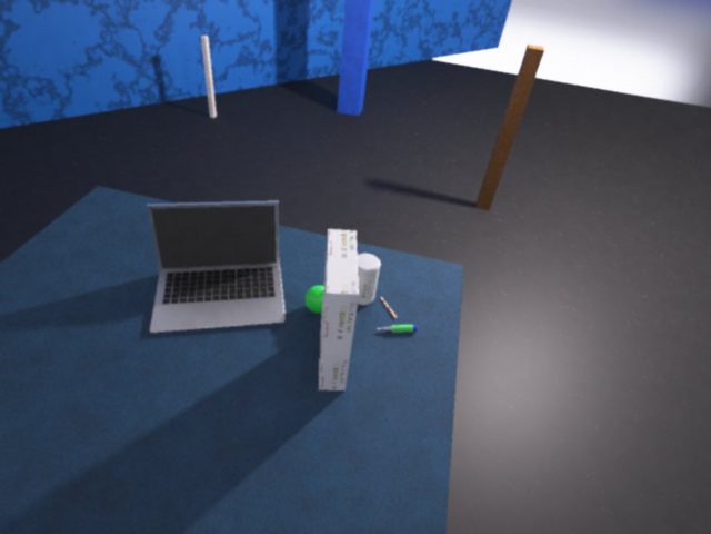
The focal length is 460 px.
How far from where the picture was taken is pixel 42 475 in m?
0.795

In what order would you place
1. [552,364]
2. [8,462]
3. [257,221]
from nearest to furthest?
[8,462]
[257,221]
[552,364]

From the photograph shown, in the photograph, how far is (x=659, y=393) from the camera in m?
1.928

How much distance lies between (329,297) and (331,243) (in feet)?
0.447

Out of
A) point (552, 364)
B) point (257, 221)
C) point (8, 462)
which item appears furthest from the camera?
point (552, 364)

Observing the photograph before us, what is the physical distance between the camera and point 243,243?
1.179 meters

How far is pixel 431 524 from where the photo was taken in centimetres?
79.7

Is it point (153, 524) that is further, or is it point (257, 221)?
point (257, 221)

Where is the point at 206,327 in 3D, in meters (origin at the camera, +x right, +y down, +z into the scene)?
(-0.341, 0.138, 1.056)

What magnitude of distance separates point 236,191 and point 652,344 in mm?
2304

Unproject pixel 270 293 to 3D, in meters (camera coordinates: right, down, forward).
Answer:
(-0.212, 0.065, 1.155)

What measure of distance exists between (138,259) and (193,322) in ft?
0.954

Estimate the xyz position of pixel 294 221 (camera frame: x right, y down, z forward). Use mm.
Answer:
(-336, -250, 2568)

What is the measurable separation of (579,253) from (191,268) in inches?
86.89

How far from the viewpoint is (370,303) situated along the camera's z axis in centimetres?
118.1

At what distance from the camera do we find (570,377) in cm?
194.4

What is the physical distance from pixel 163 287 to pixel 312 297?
37.1cm

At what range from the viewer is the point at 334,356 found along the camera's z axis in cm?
90.1

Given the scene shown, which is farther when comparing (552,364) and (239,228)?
(552,364)

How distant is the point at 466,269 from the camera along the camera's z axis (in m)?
2.404

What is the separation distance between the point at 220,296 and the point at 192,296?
0.214ft

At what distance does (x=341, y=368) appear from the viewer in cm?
92.8

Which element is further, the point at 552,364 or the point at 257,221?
the point at 552,364
